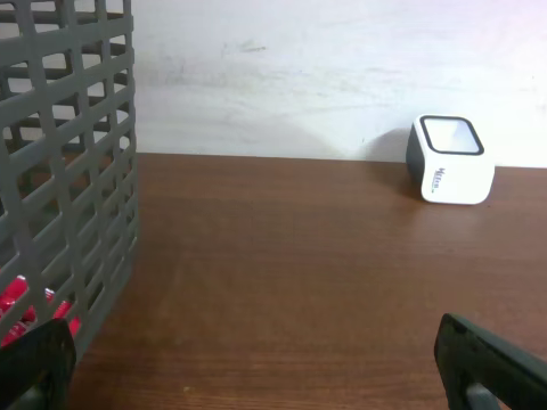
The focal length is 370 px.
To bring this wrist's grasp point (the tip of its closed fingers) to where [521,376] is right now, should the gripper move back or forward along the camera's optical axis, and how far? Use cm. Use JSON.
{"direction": "back", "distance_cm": 2.6}

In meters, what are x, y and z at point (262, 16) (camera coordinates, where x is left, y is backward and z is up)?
(0.016, -0.535, 0.273)

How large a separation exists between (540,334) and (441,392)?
0.122 m

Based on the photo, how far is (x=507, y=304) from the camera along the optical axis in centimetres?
35.3

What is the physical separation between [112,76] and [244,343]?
222 mm

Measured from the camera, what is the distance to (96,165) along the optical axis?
0.234m

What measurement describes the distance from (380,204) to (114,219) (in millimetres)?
350

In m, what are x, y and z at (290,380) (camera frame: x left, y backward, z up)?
(-0.012, -0.272, -0.130)

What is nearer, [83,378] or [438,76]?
[83,378]

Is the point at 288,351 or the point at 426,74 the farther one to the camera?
the point at 426,74

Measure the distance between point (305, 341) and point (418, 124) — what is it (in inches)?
14.95

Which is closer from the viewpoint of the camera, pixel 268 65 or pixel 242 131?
pixel 268 65

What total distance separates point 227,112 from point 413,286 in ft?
1.290

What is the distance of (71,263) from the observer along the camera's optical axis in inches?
8.65

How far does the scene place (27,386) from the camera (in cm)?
7.6

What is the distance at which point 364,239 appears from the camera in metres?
0.434

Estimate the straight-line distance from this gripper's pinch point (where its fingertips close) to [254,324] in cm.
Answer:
23.2

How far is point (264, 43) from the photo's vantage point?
1.814ft

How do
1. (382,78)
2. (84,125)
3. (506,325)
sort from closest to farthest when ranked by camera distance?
(84,125) < (506,325) < (382,78)

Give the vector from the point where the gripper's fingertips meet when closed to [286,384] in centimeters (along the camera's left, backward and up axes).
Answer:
(-1.4, -17.4, -9.7)

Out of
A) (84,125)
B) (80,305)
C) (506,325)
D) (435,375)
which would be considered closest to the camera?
(84,125)

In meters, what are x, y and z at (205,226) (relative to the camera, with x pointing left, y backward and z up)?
(0.082, -0.444, -0.026)

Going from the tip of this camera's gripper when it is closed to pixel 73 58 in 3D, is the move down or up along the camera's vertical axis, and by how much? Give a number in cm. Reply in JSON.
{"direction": "up", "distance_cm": 11.1}

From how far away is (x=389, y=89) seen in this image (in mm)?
581

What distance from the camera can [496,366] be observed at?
0.244 feet

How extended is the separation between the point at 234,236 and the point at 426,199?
279mm

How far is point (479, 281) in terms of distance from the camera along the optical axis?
38.0 centimetres
